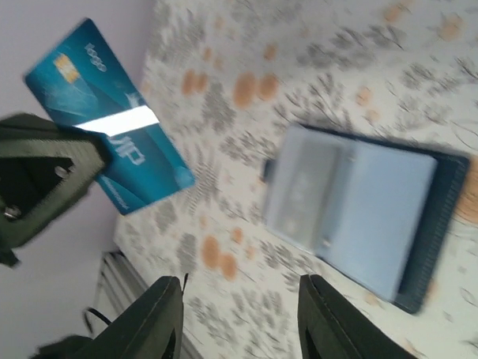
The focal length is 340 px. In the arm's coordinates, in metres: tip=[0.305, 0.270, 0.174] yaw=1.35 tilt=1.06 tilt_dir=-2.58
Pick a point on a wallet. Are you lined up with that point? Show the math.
Wallet: pixel (363, 194)
Spot straight below the gripper: (475, 270)
Offset right in the image ≈ -0.059 m
Offset up in the image ≈ 0.050 m
Image right, in the arm's axes = (cos(yaw), sin(yaw)) = (cos(1.35), sin(1.35)) = (0.219, 0.976)
Image up, in the arm's axes = (-sin(yaw), cos(yaw)) = (-0.976, 0.219)
Move = offset right × image right + offset up × image up = -0.059 × (0.219, 0.976) + 0.050 × (-0.976, 0.219) = (-0.062, -0.047) m
Target = tip + move = (0.305, 0.270) + (-0.062, -0.047) = (0.243, 0.223) m
Distance to move = √((-0.062)² + (-0.047)²) = 0.078 m
Lined up (within 0.02 m)? 0.078 ≥ 0.02, so no
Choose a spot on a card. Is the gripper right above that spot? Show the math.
Card: pixel (79, 82)
Spot straight below the gripper: (475, 270)
Offset right in the image ≈ -0.079 m
Offset up in the image ≈ 0.087 m
Image right, in the arm's axes = (cos(yaw), sin(yaw)) = (cos(1.35), sin(1.35)) = (0.219, 0.976)
Image up, in the arm's axes = (-sin(yaw), cos(yaw)) = (-0.976, 0.219)
Move = offset right × image right + offset up × image up = -0.079 × (0.219, 0.976) + 0.087 × (-0.976, 0.219) = (-0.102, -0.058) m
Target = tip + move = (0.305, 0.270) + (-0.102, -0.058) = (0.203, 0.212) m
Distance to move = √((-0.102)² + (-0.058)²) = 0.117 m
Lined up (within 0.02 m)? 0.117 ≥ 0.02, so no
